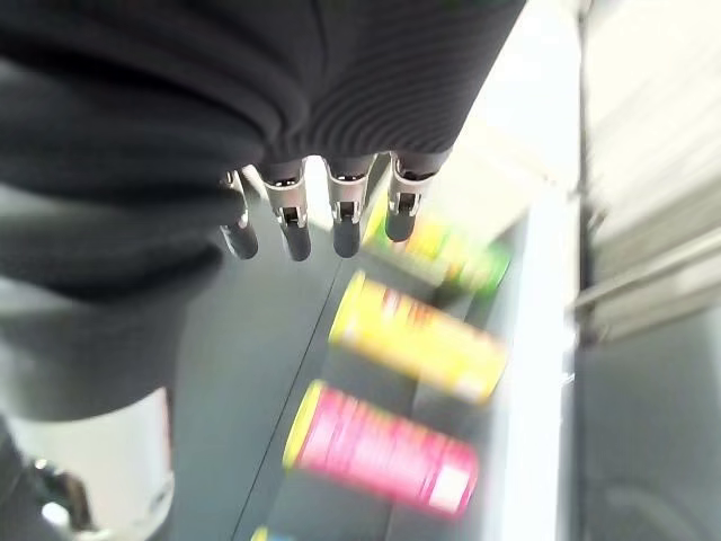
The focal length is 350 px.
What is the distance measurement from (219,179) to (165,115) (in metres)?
0.016

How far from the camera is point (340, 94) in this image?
72mm

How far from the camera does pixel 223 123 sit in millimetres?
58

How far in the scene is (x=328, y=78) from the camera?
68mm

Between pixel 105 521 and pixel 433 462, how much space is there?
0.324m

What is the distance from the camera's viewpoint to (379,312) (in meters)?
0.346

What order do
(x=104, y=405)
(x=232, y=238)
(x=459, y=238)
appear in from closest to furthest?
(x=104, y=405) < (x=232, y=238) < (x=459, y=238)

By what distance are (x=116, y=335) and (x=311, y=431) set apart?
0.962 feet

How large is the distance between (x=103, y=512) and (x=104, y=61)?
0.087 metres

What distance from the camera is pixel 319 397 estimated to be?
0.337m

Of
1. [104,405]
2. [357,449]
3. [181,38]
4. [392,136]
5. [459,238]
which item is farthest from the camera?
[459,238]

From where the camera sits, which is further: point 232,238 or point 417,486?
point 417,486

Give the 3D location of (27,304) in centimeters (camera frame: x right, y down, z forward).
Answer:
(-4.7, 0.3, 5.3)

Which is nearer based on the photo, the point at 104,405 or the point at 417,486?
the point at 104,405

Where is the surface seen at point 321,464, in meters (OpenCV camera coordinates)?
(-0.021, 0.168, 0.339)

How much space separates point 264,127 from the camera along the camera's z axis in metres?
0.066

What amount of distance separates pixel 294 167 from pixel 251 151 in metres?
0.066

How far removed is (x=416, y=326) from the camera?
1.157 feet

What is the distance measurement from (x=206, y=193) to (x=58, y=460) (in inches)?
2.35

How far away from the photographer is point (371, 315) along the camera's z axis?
0.345m

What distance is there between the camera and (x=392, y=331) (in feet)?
1.150

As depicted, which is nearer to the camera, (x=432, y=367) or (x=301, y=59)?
(x=301, y=59)

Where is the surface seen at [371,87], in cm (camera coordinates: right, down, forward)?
(0.6, -4.0, 7.2)
